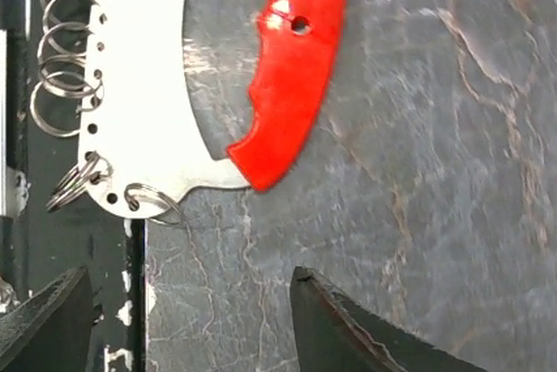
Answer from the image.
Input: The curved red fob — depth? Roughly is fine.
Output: 8 in
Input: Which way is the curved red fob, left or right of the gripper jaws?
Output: right
